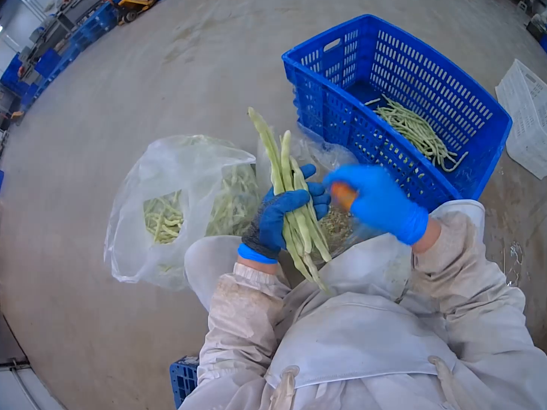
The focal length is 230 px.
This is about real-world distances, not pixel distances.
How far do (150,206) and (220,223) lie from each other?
0.321 metres

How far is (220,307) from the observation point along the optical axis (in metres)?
0.334

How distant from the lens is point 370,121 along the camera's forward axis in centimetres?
53.0

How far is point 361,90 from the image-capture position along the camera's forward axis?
3.434 ft

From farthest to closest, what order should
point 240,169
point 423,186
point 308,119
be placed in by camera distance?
point 308,119, point 240,169, point 423,186

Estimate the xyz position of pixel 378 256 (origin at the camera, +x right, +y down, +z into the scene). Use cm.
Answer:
(26.1, 12.5, 52.3)

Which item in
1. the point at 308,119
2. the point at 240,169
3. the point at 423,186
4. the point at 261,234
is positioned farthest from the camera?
the point at 308,119

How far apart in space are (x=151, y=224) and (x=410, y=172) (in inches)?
32.29

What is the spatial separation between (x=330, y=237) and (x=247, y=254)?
19.61 inches

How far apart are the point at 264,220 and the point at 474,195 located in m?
0.489

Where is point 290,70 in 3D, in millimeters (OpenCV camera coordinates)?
(49, -427, 642)

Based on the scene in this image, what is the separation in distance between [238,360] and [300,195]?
0.254 m

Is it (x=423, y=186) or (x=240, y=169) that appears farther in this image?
(x=240, y=169)

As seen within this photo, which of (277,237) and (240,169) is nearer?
(277,237)

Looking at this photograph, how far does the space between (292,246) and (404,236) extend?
0.177 metres

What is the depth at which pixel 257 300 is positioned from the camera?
0.320 meters

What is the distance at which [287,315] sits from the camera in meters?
0.415

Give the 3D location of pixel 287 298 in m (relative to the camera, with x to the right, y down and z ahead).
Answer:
(0.027, 0.188, 0.438)

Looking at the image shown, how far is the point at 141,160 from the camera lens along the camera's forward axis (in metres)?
0.708

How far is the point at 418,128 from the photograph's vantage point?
845mm

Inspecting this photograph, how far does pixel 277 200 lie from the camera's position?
0.339 meters

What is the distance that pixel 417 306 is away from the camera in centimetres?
32.6
